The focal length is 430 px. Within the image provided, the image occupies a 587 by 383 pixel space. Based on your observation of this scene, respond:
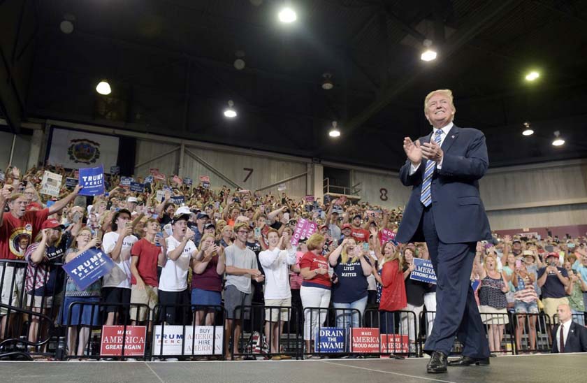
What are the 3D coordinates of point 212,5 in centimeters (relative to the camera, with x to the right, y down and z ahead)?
(-300, -684, 1591)

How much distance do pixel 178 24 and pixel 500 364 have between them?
17.5 m

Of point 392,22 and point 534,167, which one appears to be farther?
point 534,167

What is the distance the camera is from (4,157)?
17016mm

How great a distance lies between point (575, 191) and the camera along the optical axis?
71.8 ft

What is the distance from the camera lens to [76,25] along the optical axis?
17.2 meters

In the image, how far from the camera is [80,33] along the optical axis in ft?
57.6

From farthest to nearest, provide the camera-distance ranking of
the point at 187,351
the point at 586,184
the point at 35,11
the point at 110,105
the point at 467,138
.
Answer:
the point at 586,184, the point at 110,105, the point at 35,11, the point at 187,351, the point at 467,138

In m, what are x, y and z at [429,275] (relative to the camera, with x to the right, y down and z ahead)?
(2.07, 1.27, 6.57)

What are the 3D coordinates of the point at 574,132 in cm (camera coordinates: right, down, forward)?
(1391, -292, 2134)

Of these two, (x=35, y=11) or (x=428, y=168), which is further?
(x=35, y=11)

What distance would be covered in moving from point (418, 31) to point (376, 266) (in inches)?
472

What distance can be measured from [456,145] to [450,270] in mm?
851

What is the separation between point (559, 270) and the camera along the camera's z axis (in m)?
8.88

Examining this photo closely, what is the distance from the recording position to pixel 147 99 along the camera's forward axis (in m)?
19.3

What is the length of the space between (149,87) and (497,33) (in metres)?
14.7

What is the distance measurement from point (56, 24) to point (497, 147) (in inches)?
852

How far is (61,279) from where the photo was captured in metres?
5.74

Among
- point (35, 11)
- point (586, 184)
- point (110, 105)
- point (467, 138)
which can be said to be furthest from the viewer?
point (586, 184)

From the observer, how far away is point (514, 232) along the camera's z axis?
74.4ft

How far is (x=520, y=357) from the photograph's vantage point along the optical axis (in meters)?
3.44

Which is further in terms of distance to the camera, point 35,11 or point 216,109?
point 216,109

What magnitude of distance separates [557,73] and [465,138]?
20525mm
